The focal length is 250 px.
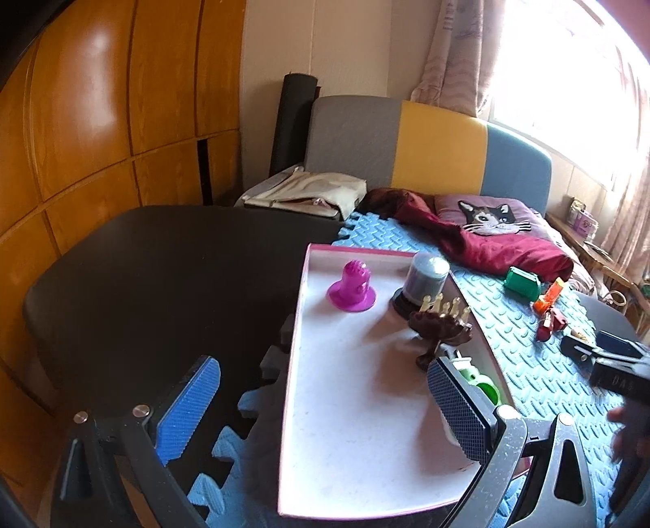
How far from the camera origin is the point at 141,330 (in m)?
0.245

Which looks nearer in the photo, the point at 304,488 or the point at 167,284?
the point at 304,488

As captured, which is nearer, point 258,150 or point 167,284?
point 167,284

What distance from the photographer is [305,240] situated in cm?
43.0

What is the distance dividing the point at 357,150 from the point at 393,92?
16.84 inches

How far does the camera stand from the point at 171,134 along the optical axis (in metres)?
0.737

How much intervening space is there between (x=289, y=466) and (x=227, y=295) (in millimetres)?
227

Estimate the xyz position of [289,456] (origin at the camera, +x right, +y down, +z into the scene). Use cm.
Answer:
(-2.3, 12.1, 14.2)

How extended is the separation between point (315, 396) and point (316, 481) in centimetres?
7.2

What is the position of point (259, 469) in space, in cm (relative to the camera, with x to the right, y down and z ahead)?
(-4.5, 13.2, 13.7)

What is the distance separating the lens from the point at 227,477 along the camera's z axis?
0.133 meters

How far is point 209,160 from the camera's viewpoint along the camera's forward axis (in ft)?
3.320

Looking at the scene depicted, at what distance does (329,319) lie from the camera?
25.8cm

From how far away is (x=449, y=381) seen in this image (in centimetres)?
8.5

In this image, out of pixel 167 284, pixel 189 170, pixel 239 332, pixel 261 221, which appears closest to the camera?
pixel 239 332

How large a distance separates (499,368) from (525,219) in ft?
2.349

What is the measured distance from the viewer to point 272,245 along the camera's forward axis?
0.413 metres

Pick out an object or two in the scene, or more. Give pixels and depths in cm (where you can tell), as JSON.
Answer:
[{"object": "grey cylinder", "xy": [425, 280], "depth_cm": 24.0}, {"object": "grey-yellow-blue headboard", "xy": [427, 146], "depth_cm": 80.9}, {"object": "wooden wardrobe", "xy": [102, 121]}, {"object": "blue foam mat", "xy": [528, 366], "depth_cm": 21.1}, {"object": "black table", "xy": [163, 292], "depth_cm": 30.5}, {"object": "magenta toy", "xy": [352, 288], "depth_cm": 27.0}]
